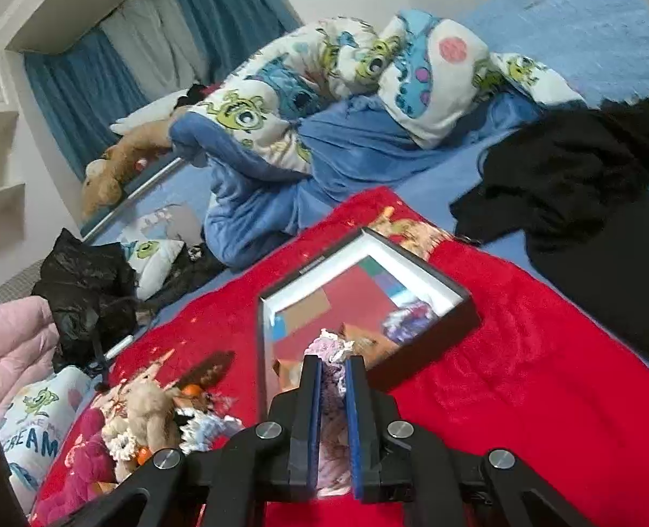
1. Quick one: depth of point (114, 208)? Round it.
134 cm.
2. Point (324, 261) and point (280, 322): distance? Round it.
13 cm.
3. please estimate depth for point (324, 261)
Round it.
54 cm.
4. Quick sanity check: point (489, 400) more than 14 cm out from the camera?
Yes.
